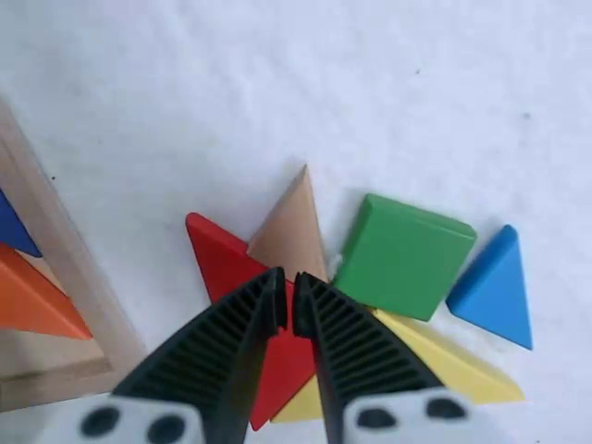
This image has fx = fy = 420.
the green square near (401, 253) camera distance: 5.1 inches
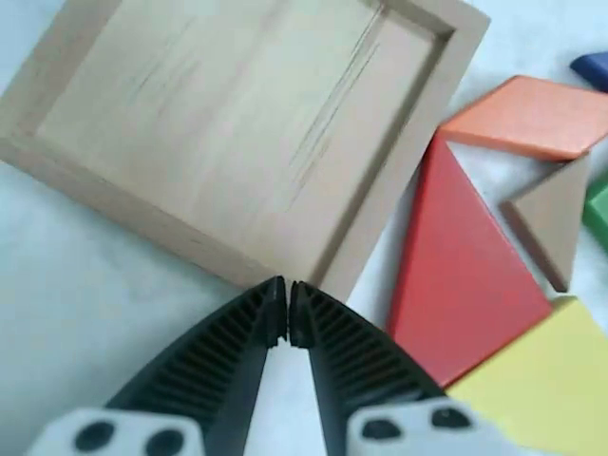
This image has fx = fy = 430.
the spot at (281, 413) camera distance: 5.2 inches
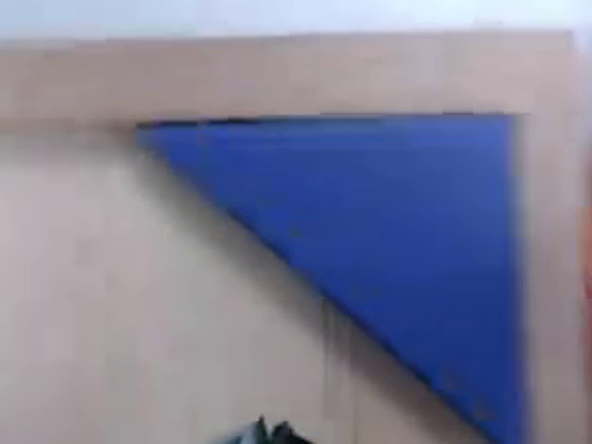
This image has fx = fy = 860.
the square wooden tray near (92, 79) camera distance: 4.6 inches
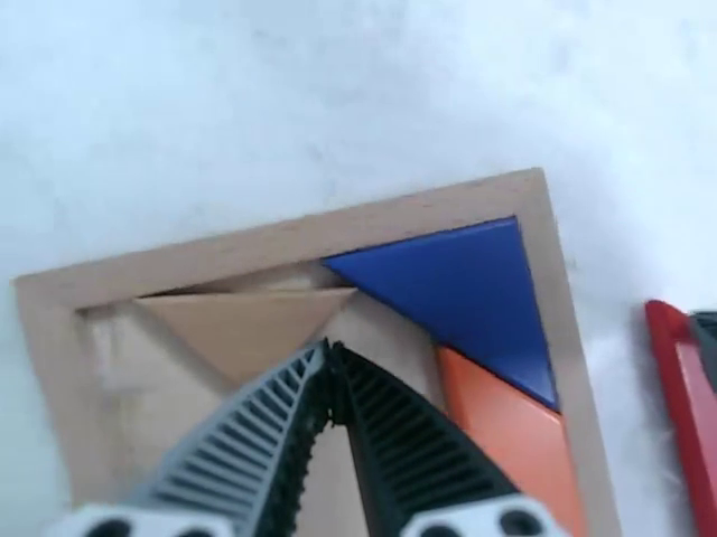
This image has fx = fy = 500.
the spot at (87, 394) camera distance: 4.3 inches
